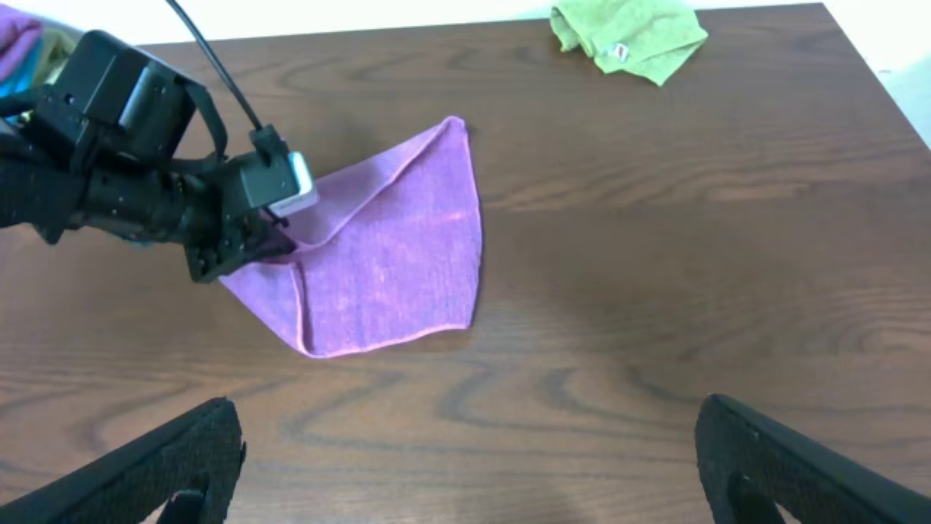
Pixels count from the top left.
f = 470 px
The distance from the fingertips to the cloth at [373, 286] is 40.1 cm.
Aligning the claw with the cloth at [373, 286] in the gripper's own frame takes 9.3 cm to the left and 15.5 cm down.
